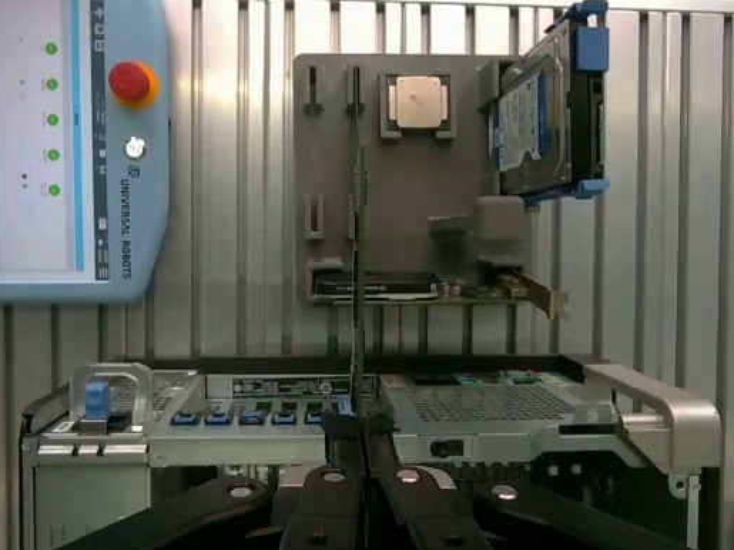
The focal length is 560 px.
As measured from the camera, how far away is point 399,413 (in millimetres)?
375

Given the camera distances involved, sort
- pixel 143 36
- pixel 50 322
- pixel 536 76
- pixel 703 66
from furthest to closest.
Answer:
pixel 703 66 → pixel 50 322 → pixel 143 36 → pixel 536 76

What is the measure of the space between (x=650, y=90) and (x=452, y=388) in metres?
0.328

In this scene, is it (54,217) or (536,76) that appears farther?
(54,217)

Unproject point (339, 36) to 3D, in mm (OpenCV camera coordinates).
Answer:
(-24, -210, 485)

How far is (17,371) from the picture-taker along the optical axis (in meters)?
0.467

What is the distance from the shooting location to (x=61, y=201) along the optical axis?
0.435 metres

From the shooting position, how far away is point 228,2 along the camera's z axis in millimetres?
471

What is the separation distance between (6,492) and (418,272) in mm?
402

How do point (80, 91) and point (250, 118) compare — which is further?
point (250, 118)

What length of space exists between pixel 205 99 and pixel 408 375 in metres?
0.294

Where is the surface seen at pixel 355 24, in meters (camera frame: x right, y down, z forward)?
(-0.010, -0.219, 0.483)

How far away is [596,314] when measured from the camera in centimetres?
52.2

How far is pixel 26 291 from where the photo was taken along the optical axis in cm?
43.3

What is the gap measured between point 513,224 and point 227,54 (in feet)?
0.953

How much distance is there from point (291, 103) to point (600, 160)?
25.9cm

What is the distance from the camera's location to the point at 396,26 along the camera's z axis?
0.488 metres

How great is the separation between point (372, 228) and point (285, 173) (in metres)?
0.090

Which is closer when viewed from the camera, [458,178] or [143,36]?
[143,36]

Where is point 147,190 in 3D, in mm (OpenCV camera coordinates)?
(-175, -68, 436)

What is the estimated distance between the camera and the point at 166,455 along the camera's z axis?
0.318 metres

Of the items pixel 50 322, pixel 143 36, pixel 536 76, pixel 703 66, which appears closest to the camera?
pixel 536 76

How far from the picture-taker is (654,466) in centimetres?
35.8
